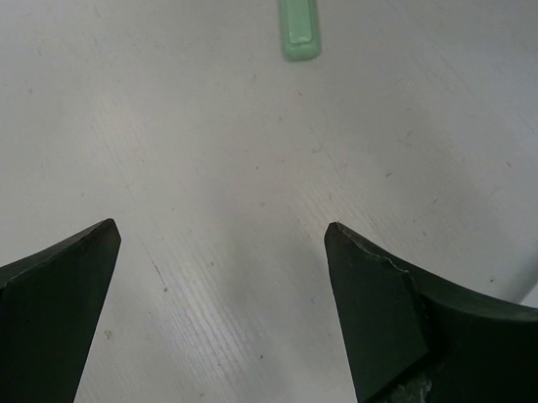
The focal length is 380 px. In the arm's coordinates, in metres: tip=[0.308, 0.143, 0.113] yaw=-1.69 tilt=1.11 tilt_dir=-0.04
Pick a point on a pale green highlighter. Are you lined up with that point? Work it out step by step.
Pale green highlighter: at (298, 9)
Spot straight below the gripper: (249, 247)
Offset right in the picture ~ 0.035 m
Offset up in the picture ~ 0.151 m
Picture right, in the arm's axes = (cos(yaw), sin(yaw)) = (cos(-1.69), sin(-1.69)) = (-0.119, -0.993)
Picture up, in the arm's axes = (-sin(yaw), cos(yaw)) = (0.993, -0.119)
Move = offset right * picture right + offset up * picture up = 0.035 * (-0.119, -0.993) + 0.151 * (0.993, -0.119) = (0.146, -0.053) m
Target = tip + move = (0.308, 0.143) + (0.146, -0.053) = (0.454, 0.090) m
Length of the move = sqrt(0.146**2 + (-0.053)**2) = 0.155 m
Lined up (within 0.02 m)? 0.155 >= 0.02, so no
